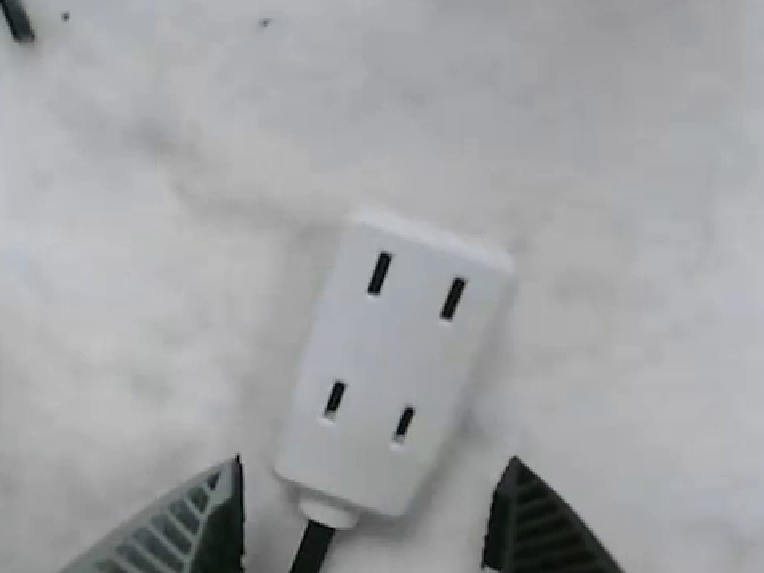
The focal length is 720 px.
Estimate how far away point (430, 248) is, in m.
0.114
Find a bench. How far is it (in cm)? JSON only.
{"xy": [622, 109], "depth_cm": 12.4}
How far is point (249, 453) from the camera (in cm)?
14.6
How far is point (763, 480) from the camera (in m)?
0.133
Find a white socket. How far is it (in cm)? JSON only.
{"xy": [388, 365], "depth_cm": 12.0}
